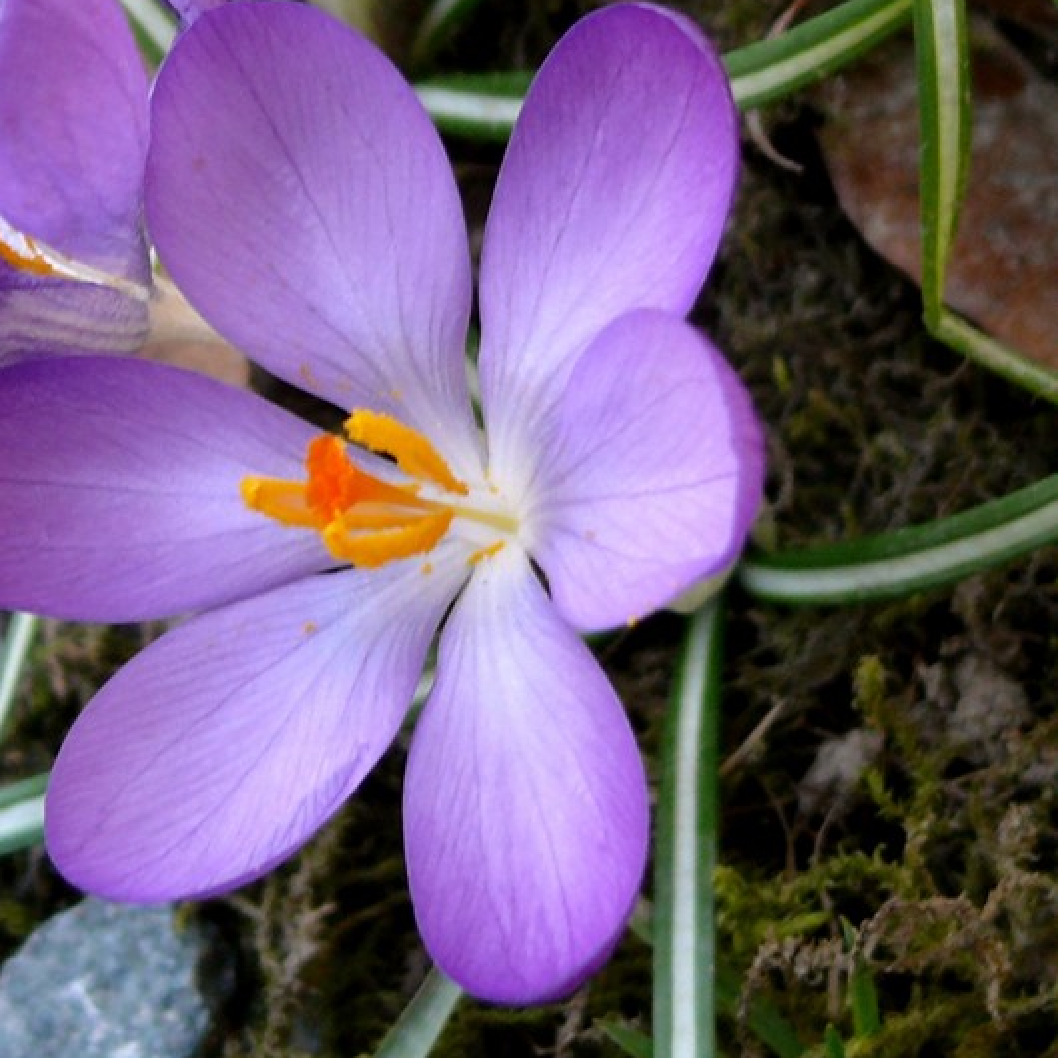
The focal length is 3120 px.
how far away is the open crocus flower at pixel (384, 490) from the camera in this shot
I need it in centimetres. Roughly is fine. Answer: The depth is 22 centimetres.
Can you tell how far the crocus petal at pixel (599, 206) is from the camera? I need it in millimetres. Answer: 210 millimetres or so.
